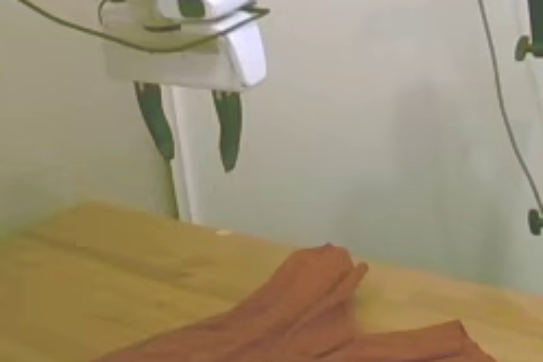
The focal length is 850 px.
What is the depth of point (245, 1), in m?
0.845
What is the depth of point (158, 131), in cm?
96.1
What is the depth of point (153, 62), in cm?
91.2
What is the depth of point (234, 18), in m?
0.833
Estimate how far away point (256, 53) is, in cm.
84.6
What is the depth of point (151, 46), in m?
0.905
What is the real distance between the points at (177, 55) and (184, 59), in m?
0.009
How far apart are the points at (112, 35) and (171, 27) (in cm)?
9.9
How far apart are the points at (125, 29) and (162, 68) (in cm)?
6.0
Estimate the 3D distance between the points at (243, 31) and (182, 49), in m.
0.078
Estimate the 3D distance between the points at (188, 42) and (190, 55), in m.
0.014
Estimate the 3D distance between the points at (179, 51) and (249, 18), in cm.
8.5
